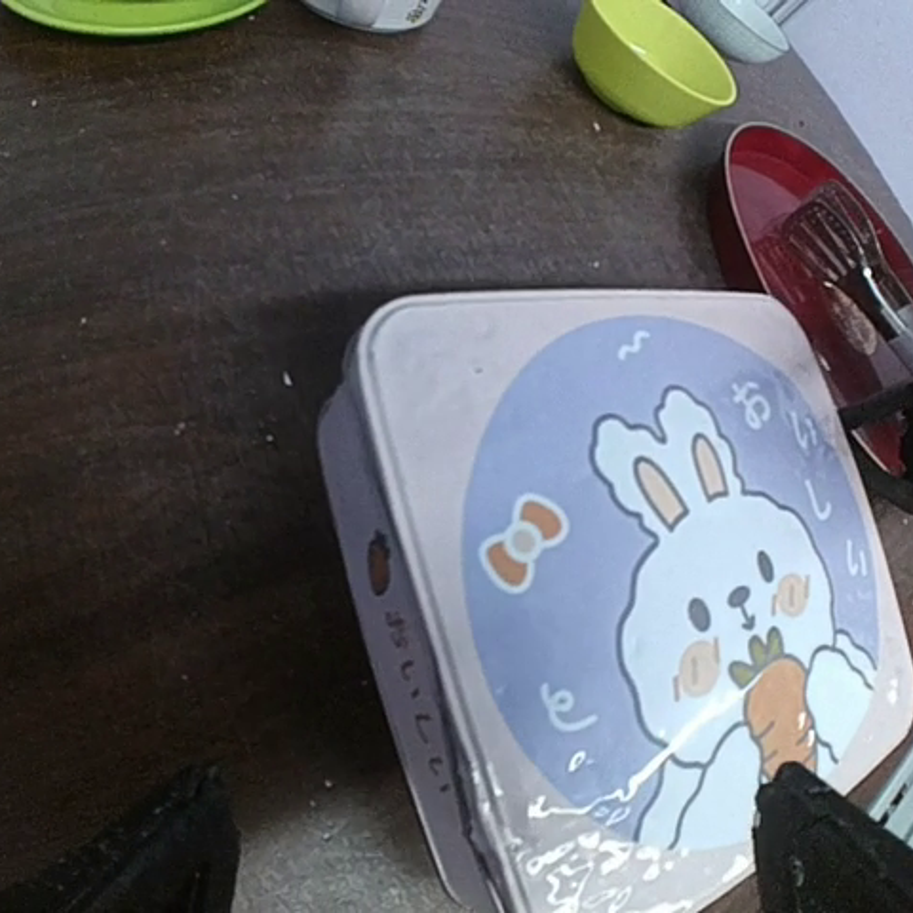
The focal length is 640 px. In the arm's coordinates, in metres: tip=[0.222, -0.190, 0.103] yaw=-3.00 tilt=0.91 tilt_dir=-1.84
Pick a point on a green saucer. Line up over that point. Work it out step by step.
Green saucer: at (124, 23)
Spot straight below the gripper: (346, 764)
Error right in the image ≈ -0.142 m
Error up in the image ≈ 0.265 m
Image right, in the arm's axes = (cos(yaw), sin(yaw)) = (cos(-3.00), sin(-3.00)) = (-0.990, -0.141)
Image up, in the arm's axes = (-sin(yaw), cos(yaw)) = (0.141, -0.990)
Move = error right × image right + error up × image up = -0.142 × (-0.990, -0.141) + 0.265 × (0.141, -0.990) = (0.178, -0.242) m
New position = tip + move = (0.222, -0.190) + (0.178, -0.242) = (0.400, -0.432) m
Length of the move = √(0.178² + (-0.242)²) = 0.300 m
Lined up before moving (within 0.02 m)? 0.300 ≥ 0.02, so no
